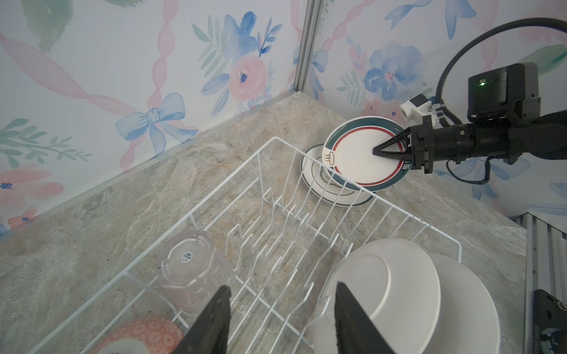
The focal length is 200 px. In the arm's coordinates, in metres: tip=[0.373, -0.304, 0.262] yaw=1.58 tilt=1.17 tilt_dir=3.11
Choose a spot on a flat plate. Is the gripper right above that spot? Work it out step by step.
Flat plate: at (322, 184)
Going straight down, the gripper lands at: (260, 340)
Error right in the image ≈ 0.127 m
Error up in the image ≈ 0.267 m
Image right, in the arm's axes = (cos(yaw), sin(yaw)) = (cos(1.58), sin(1.58)) = (-0.009, 1.000)
Image up, in the arm's axes = (-sin(yaw), cos(yaw)) = (-1.000, -0.009)
Move = error right × image right + error up × image up = 0.127 × (-0.009, 1.000) + 0.267 × (-1.000, -0.009) = (-0.268, 0.125) m
Goal = tip + move = (0.373, -0.304) + (-0.268, 0.125) = (0.105, -0.179) m
Length of the move = √((-0.268)² + 0.125²) = 0.296 m
Lined up (within 0.02 m)? 0.296 ≥ 0.02, so no
